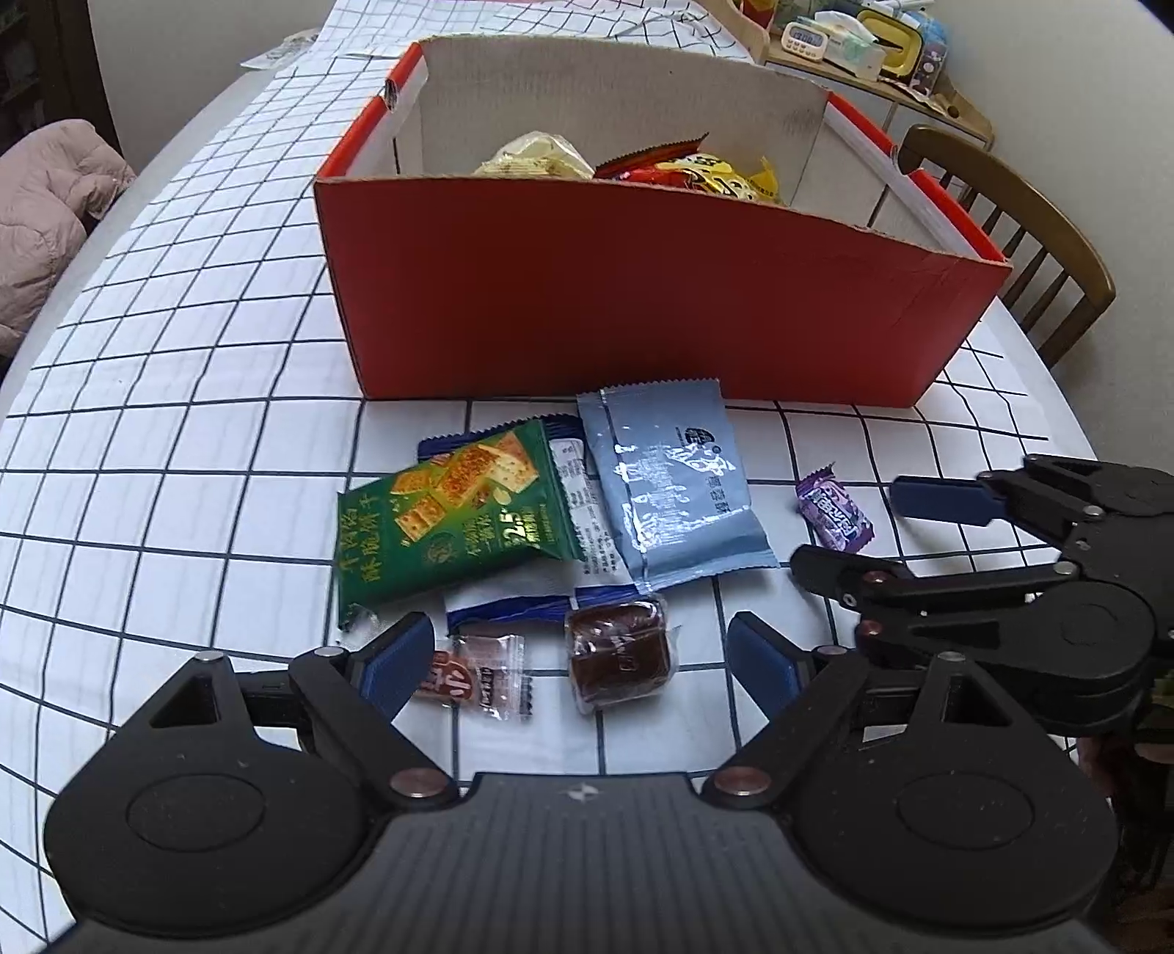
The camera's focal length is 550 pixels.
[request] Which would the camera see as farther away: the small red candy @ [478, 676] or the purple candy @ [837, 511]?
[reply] The purple candy.
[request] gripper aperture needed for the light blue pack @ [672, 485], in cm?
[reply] The light blue pack @ [672, 485]: about 5.4 centimeters.
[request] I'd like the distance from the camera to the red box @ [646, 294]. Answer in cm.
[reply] Depth: 18.4 centimeters.
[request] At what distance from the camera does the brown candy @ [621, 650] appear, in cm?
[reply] About 15.2 centimeters.
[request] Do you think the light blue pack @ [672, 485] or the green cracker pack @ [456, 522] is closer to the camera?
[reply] The green cracker pack is nearer.
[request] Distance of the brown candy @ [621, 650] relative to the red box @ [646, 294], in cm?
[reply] It's about 11.9 centimeters.
